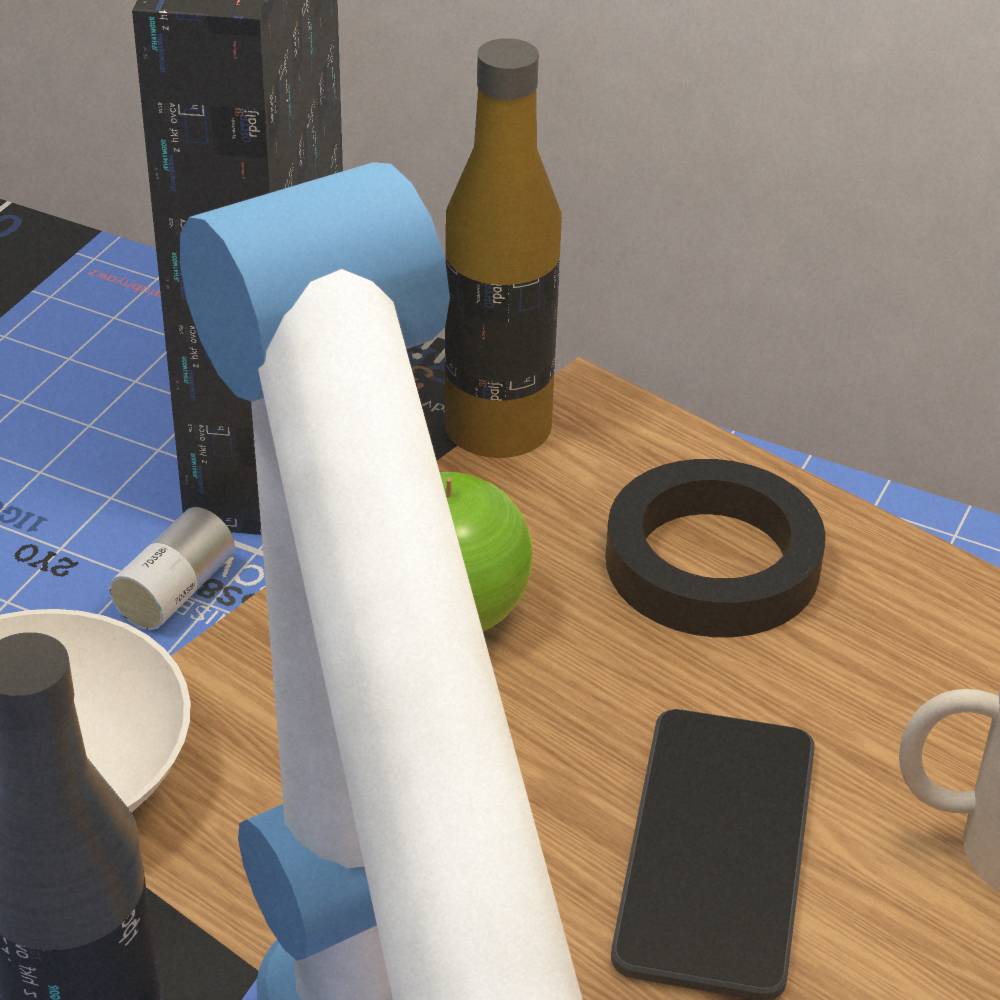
Operator: please estimate depth for the phone at (716, 856)
(in inches)
Robot: 37.0 inches
Operator: What distance separates the mug at (962, 802) from the camera? (in inches)
Robot: 37.0 inches
Operator: Where along the depth axis is the bottle at (502, 268), counting from the camera? (in inches)
Robot: 42.5 inches
Operator: What is the distance between the camera and the surface at (817, 544)? (in inches)
Robot: 42.4 inches
